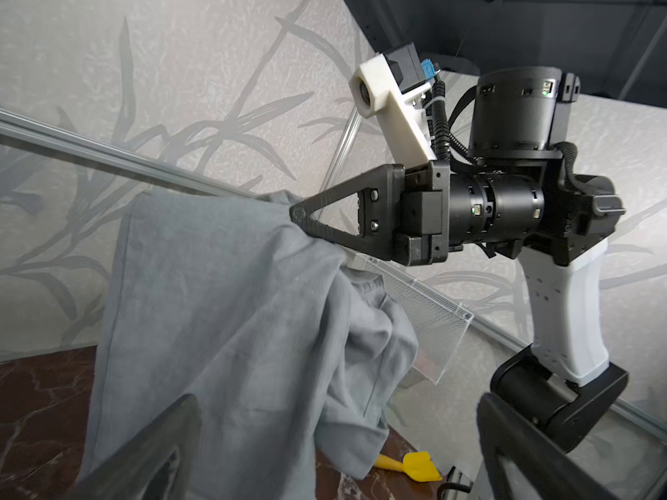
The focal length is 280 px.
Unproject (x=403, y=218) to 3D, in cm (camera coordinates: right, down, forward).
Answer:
(5.1, -2.1, 20.2)

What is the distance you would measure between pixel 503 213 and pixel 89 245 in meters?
0.71

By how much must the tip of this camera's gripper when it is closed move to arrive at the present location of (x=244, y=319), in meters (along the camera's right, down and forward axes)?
(-0.052, -0.013, 0.069)

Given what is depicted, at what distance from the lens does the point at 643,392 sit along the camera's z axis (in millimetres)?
561

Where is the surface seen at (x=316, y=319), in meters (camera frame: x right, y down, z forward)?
(-0.010, 0.038, 0.164)

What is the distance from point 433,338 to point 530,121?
66.3 cm

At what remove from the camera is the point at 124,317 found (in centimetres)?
16.3

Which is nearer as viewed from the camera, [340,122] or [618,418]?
[618,418]

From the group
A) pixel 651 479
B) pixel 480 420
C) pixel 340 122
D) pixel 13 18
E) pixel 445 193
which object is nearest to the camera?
pixel 480 420

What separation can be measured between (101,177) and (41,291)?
0.761 feet

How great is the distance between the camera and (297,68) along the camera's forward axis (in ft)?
2.43

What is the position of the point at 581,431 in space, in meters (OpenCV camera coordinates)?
(0.299, 0.205, 0.331)

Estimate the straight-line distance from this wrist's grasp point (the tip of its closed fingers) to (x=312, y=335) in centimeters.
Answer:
7.1

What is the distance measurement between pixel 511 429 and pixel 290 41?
2.716 feet

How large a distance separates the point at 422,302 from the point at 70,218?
81.5 centimetres

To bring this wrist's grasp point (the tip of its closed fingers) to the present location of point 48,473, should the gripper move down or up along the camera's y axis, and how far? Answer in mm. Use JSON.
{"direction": "down", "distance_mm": 239}

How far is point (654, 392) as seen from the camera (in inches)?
21.75

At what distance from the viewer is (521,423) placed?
7.4 cm

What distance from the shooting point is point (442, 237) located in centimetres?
18.7

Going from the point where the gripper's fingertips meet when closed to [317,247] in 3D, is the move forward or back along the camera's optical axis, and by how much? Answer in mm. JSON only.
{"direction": "forward", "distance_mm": 97}

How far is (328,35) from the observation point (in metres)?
0.77

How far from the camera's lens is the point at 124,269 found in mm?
169

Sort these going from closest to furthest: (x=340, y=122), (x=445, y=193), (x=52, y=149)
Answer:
(x=445, y=193) → (x=52, y=149) → (x=340, y=122)

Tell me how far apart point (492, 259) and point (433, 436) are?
494mm

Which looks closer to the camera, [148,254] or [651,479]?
[148,254]

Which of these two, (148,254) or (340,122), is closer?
(148,254)

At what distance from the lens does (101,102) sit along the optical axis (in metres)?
0.49
